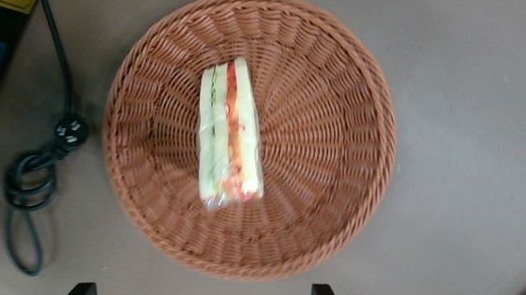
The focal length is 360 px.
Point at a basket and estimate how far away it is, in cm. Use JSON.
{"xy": [344, 130], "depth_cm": 39.5}
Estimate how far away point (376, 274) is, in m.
0.445
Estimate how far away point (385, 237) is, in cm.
43.2
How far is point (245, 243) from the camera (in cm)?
42.0
